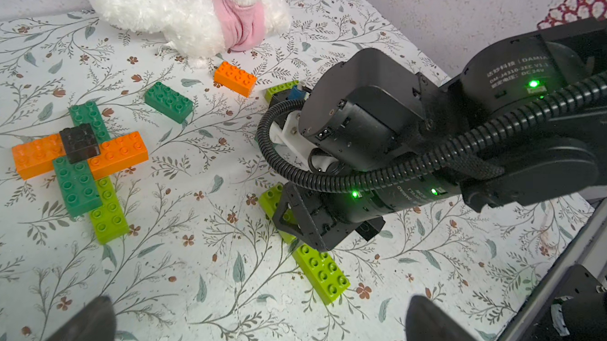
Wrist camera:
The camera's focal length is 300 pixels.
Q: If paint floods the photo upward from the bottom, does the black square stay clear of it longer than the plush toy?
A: No
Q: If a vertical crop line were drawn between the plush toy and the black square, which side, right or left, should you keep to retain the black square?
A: Left
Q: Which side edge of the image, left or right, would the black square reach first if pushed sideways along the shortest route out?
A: Left
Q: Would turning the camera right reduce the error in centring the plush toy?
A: No
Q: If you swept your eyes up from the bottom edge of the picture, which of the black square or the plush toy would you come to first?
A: The black square
